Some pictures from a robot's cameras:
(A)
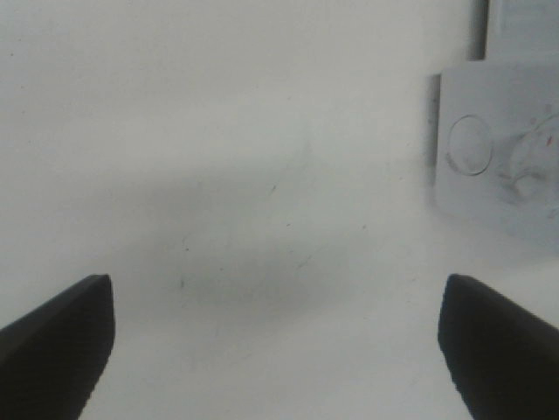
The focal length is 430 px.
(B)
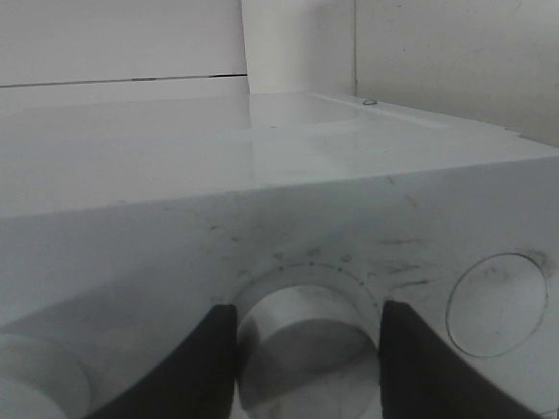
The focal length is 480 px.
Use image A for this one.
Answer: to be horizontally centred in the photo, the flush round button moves left.
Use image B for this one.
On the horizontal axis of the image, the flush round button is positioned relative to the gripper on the right.
